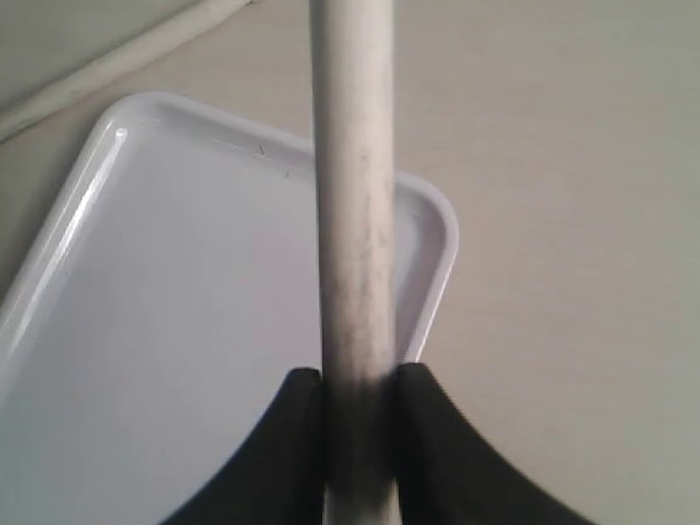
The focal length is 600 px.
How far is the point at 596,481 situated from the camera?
26.6 centimetres

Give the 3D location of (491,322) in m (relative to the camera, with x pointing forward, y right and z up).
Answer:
(0.286, 0.066, -0.028)

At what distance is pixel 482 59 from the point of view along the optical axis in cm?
32.0

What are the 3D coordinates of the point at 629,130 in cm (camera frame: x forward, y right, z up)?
(30.3, 13.9, 6.6)

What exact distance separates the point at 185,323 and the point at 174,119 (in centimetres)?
11.1

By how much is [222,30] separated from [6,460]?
245mm

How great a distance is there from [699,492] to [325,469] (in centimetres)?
22.5

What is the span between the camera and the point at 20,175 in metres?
0.33

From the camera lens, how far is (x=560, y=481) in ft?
0.88

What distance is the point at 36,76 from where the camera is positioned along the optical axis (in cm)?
34.2

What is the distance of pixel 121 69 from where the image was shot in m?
0.34

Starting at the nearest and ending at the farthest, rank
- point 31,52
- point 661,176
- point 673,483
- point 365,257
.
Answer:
point 365,257 < point 673,483 < point 661,176 < point 31,52

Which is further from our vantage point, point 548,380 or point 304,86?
point 304,86

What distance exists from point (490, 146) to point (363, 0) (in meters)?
0.23

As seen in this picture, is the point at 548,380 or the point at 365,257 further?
the point at 548,380

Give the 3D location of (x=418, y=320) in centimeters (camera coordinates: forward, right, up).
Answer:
(28.8, 3.3, -2.7)

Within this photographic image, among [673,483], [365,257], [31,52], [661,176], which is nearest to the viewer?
[365,257]

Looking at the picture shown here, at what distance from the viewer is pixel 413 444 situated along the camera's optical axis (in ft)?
0.30

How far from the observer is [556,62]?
1.035ft

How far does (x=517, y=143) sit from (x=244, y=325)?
0.16m

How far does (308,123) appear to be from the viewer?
32.0 centimetres

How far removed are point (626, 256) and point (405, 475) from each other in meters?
0.23

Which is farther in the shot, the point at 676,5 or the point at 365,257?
the point at 676,5
